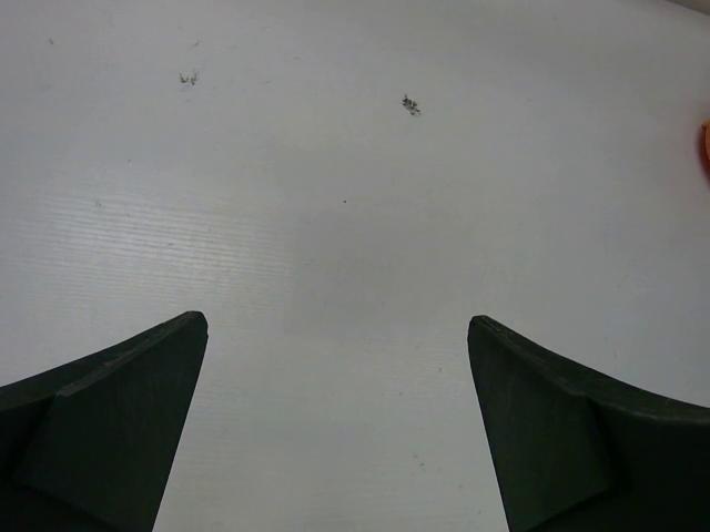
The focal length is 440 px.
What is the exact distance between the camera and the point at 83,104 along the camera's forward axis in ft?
1.07

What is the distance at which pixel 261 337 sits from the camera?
31.9 centimetres

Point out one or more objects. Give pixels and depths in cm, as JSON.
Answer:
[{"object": "table", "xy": [333, 166], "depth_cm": 37.0}]

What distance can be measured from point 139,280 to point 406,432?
0.742 ft

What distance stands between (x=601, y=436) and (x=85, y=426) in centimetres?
9.4

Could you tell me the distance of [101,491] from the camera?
89mm

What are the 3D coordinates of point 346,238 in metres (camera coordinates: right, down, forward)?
(-0.003, -0.028, 0.357)

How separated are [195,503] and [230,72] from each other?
333 millimetres

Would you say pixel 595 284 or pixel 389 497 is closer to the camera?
pixel 389 497

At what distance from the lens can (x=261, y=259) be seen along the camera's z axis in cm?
33.3

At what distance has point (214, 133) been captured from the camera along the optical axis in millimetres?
349

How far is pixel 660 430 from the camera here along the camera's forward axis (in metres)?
0.06

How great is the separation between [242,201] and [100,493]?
0.27m

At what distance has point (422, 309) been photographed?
1.177 feet

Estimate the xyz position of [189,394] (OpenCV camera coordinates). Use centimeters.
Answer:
(-5.1, 3.9, 13.7)

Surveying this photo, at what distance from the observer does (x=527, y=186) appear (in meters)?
0.42

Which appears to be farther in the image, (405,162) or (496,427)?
(405,162)

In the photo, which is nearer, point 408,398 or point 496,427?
point 496,427
